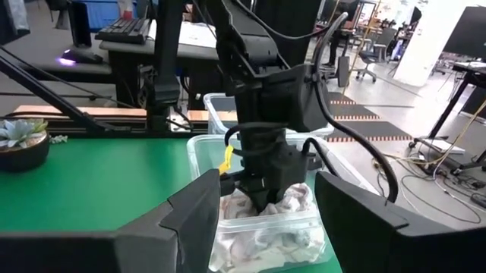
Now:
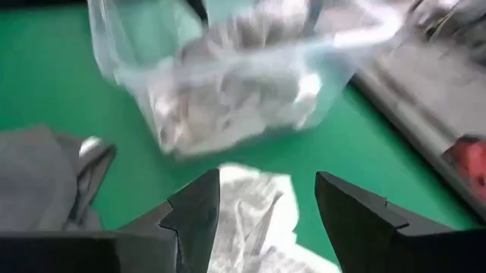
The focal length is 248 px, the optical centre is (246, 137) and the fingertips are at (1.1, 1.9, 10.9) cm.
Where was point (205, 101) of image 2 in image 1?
[245, 243]
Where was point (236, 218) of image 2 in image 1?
out of view
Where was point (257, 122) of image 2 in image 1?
[279, 259]
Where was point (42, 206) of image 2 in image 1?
out of view
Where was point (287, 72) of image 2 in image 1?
[305, 229]
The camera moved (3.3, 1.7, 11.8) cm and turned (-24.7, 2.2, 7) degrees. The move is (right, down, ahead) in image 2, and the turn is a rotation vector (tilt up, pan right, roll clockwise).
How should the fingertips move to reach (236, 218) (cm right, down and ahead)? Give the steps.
Match in image 1: out of view, so can't triangulate
Depth ≈ 21.1 cm
Right of the camera = (x − centre x) × depth / focal length = (236 − 246) × 21.1 / 248 = -0.9 cm
Down from the camera = (y − centre y) × depth / focal length = (218 − 137) × 21.1 / 248 = 6.9 cm
Offset = (right, down, depth) − fingertips = (-0.9, 6.9, 21.1) − (1.1, 1.9, 10.9) = (-2.0, 5.0, 10.2) cm
Between the fingers? no
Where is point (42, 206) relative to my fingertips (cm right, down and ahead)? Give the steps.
Match in image 1: out of view, so can't triangulate
Depth ≈ 20.2 cm
Right of the camera ≈ -16.9 cm
Down from the camera ≈ 5.7 cm
Offset = (right, down, depth) − fingertips = (-16.9, 5.7, 20.2) − (1.1, 1.9, 10.9) = (-18.0, 3.8, 9.3) cm
Between the fingers? no
